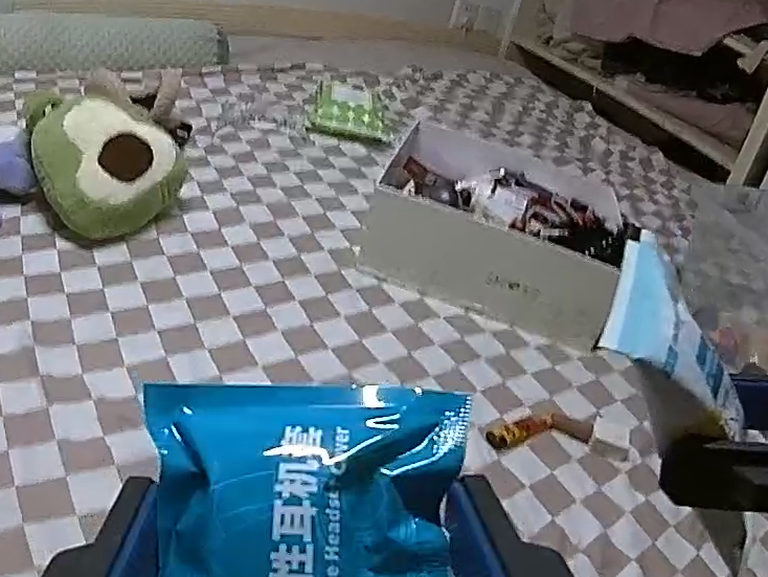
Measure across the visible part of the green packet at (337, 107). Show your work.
True size ≈ 12.6 cm
Edges: (311, 103), (385, 116)
Apparent size = √((385 - 311)² + (116 - 103)²) = 75 px
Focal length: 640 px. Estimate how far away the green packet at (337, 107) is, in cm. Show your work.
Distance = focal length × true size / apparent size = 640 × 12.6 / 75 = 107.5 cm
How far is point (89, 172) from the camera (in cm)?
65.7
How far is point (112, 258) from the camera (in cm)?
68.4
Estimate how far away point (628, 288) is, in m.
0.153
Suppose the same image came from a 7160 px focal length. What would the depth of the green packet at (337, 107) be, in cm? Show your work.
Distance = focal length × true size / apparent size = 7160 × 12.6 / 75 = 1202.9 cm
